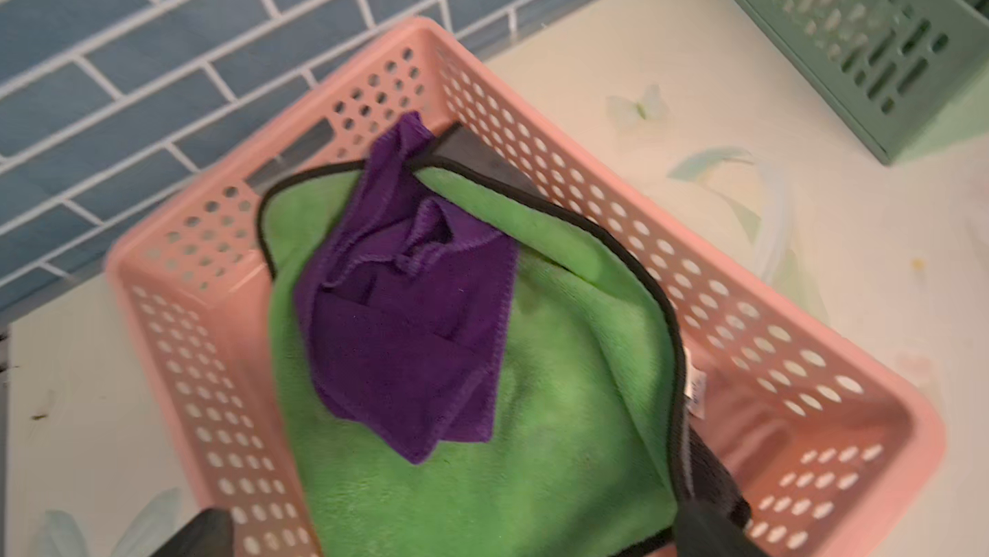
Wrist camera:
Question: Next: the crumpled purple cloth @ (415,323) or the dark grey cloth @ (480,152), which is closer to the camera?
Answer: The crumpled purple cloth is closer.

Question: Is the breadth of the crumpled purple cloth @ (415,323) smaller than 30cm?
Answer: yes

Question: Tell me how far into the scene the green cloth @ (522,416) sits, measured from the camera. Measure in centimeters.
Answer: Looks like 25.9cm.

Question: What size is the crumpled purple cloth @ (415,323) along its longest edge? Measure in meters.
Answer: It's 0.200m long.

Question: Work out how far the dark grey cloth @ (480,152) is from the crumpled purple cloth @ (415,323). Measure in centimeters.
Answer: They're about 12.5cm apart.

